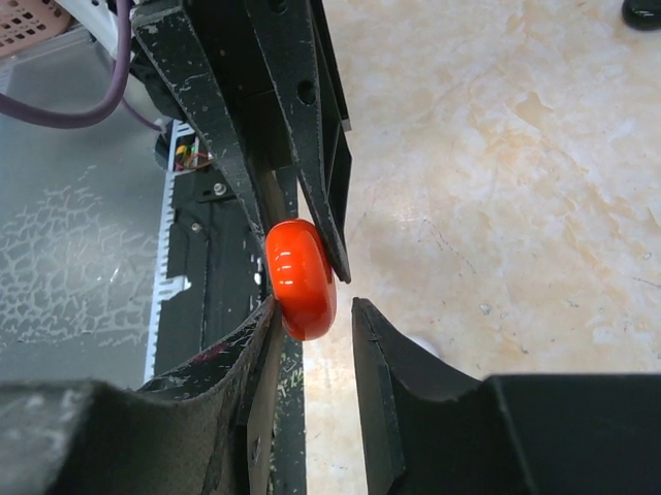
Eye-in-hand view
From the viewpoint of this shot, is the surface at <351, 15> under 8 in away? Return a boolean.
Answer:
False
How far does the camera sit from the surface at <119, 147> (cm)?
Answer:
Approximately 53.8 cm
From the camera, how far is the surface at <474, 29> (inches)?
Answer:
Approximately 17.3 in
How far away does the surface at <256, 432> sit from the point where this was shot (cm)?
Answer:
Approximately 8.7 cm
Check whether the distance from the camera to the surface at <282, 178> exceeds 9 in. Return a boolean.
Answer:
True
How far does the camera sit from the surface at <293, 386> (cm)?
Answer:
Approximately 36.9 cm
